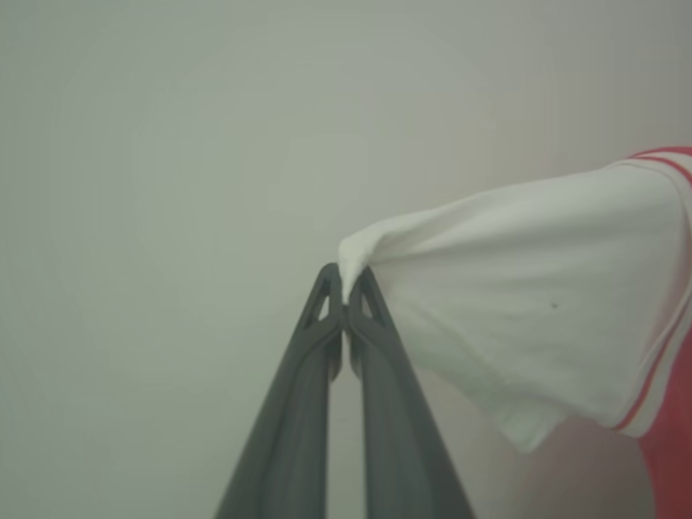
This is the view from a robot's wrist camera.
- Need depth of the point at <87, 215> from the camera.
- The point at <87, 215> sits about 28.2 centimeters away.
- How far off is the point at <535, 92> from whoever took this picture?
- Close to 30.2 centimeters.
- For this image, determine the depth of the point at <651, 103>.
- Maybe 31.0 centimeters.
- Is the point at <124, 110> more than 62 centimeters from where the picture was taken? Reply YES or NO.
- NO
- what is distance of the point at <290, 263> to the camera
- Looks like 31.9 centimeters.
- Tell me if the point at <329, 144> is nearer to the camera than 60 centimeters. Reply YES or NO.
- YES
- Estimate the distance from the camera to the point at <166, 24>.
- About 26.6 centimeters from the camera.
